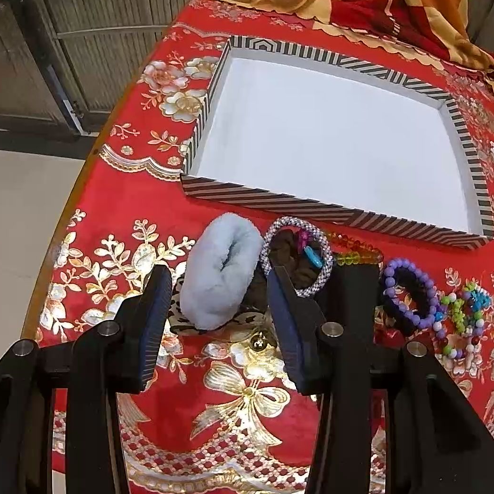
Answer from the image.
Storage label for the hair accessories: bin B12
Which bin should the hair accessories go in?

The hair accessories should go in bin B12.

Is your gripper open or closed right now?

Open

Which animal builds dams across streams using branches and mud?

A beaver

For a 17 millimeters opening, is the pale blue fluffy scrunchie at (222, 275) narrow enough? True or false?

false

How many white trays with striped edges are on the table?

One

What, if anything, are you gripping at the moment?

Nothing appears to be gripped

